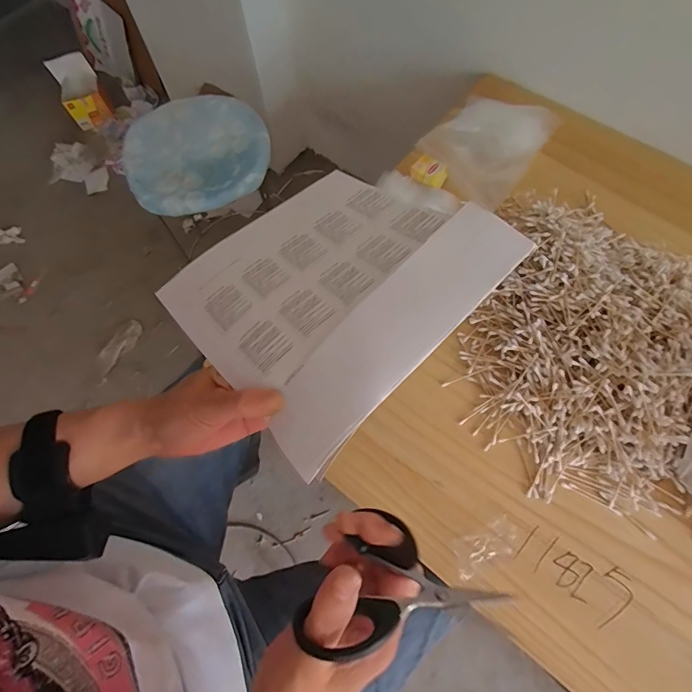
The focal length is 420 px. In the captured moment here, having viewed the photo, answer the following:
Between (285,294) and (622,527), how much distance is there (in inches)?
18.85

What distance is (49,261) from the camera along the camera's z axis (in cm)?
126.4

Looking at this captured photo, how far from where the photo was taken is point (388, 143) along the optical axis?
119.0 centimetres

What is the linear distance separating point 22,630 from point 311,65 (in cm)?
114.0

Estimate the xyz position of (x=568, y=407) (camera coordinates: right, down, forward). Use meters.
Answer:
(0.272, 0.074, 0.517)

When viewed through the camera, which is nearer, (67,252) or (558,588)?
(558,588)

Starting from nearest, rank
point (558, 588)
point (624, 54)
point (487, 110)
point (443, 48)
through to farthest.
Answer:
point (558, 588) < point (487, 110) < point (624, 54) < point (443, 48)

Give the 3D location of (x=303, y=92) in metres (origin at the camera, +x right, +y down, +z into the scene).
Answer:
(-0.109, -0.661, 1.070)

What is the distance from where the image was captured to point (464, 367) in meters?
0.572

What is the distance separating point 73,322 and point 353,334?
3.755 ft

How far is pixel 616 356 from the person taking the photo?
0.508 metres

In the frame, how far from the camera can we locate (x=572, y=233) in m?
0.568

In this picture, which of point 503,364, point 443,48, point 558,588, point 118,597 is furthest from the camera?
point 443,48

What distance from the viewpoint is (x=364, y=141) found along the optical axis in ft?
3.942

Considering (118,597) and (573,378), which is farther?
(573,378)

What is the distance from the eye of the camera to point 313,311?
31.9 cm

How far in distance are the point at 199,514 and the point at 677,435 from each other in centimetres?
56.9

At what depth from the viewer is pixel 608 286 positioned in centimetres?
53.8

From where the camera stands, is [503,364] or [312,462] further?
[503,364]

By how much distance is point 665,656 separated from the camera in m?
0.449

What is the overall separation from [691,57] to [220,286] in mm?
1045

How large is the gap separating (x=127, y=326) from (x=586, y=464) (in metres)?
1.088

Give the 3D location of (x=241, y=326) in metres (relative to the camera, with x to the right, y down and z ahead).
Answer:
(-0.082, -0.016, 0.330)
